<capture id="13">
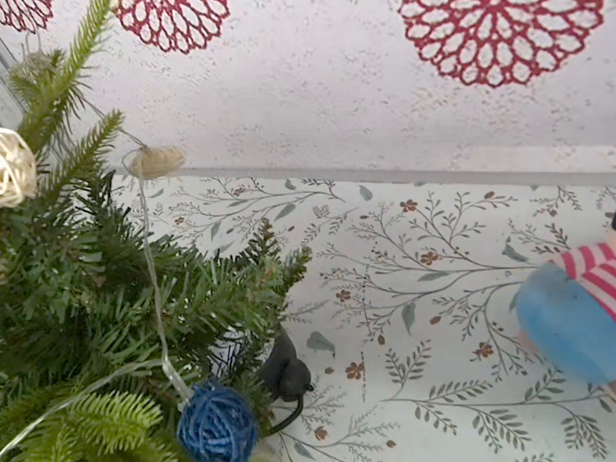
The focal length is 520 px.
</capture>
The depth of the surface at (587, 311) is 15 inches.
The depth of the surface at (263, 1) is 23 inches.
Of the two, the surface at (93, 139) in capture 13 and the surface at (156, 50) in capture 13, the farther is the surface at (156, 50) in capture 13.
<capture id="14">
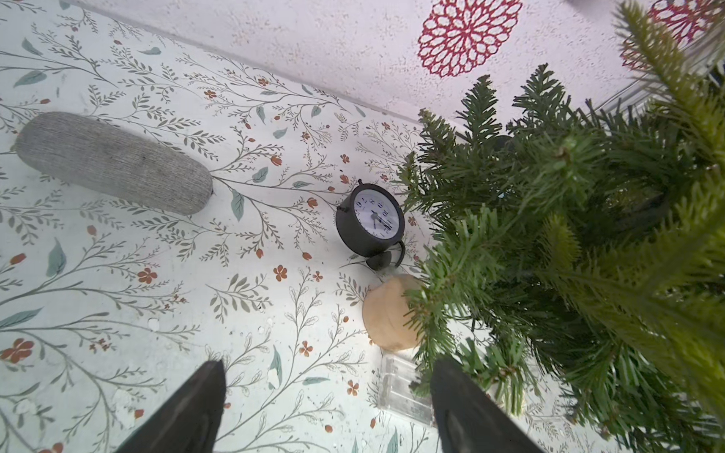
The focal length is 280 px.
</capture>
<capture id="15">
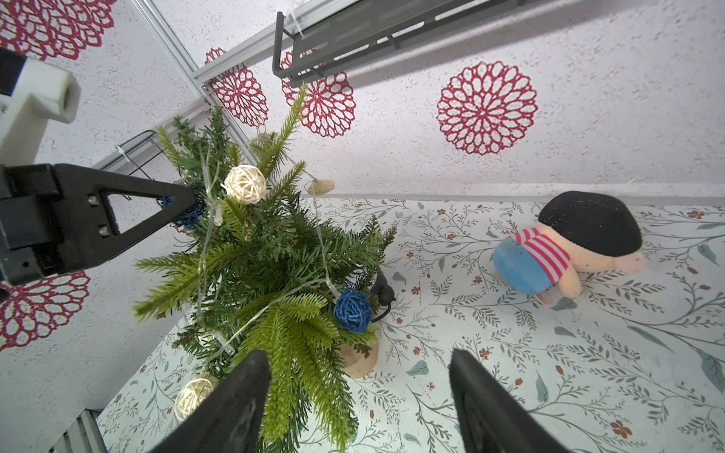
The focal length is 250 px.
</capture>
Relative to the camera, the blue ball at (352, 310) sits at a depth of 8 inches.
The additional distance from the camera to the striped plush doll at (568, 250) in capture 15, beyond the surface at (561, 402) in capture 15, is 2 inches.
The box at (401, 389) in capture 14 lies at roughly 13 inches from the camera.
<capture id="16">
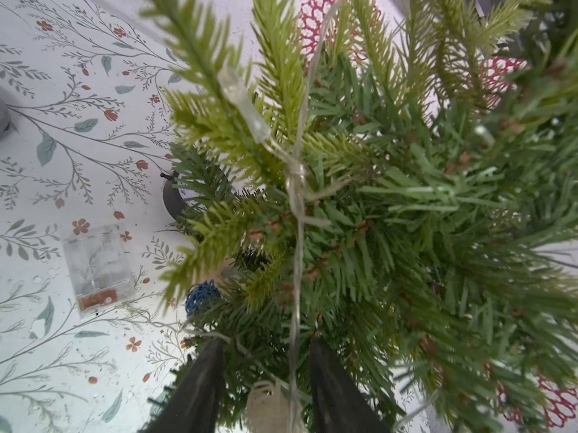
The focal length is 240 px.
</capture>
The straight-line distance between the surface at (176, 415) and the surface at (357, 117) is 4 inches.
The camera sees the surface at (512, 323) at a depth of 4 inches.
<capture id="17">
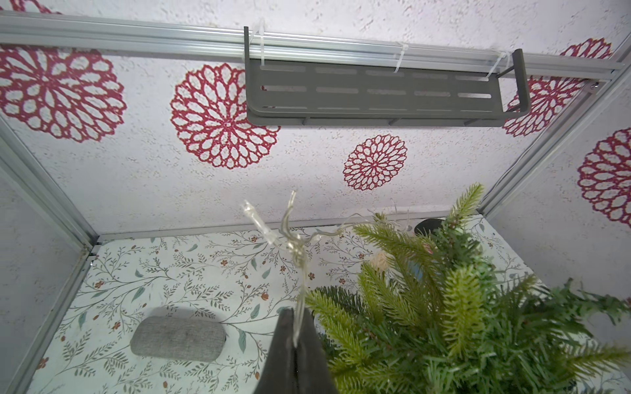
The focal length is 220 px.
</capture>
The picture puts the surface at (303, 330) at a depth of 3 inches.
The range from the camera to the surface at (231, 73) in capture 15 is 27 inches.
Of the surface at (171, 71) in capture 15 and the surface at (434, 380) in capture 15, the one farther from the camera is the surface at (171, 71) in capture 15.
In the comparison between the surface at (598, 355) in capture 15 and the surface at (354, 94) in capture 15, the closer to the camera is the surface at (598, 355) in capture 15.
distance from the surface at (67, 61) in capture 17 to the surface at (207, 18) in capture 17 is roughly 9 inches
